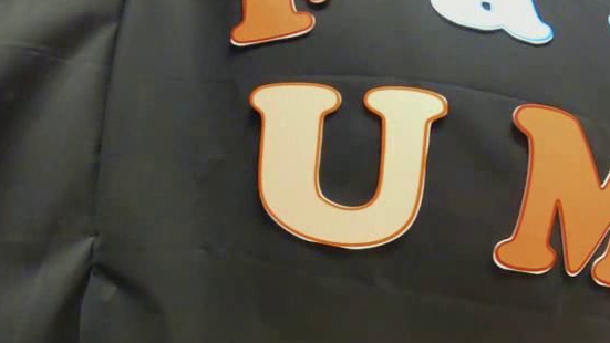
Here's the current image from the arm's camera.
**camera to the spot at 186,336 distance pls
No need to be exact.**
Roughly 65 cm.

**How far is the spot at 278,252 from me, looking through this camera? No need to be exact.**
It's about 64 cm away.

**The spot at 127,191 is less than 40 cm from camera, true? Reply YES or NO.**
NO.

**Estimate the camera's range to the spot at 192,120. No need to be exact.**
Estimated at 70 cm.

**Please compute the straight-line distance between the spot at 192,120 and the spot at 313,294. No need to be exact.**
It comes to 46 cm.

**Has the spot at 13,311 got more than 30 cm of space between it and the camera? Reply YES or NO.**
YES.

